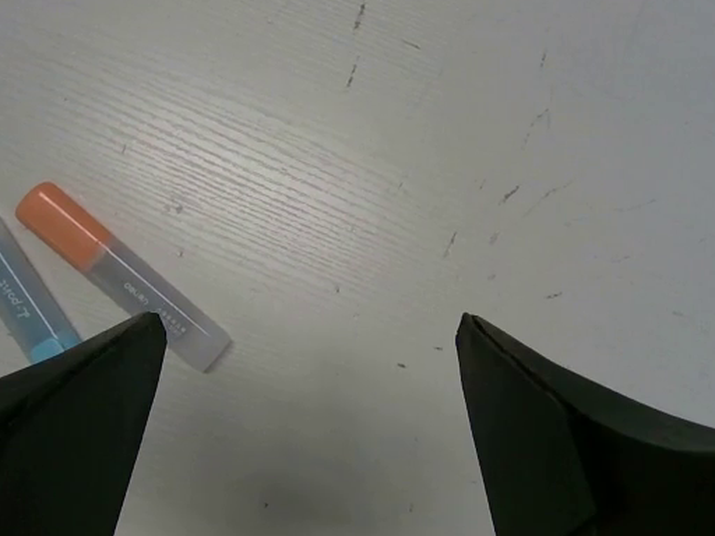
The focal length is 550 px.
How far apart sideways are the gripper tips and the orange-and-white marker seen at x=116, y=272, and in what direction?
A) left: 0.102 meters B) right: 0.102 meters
A
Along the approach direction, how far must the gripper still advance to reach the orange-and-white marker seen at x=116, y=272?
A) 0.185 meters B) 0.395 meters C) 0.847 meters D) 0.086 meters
D
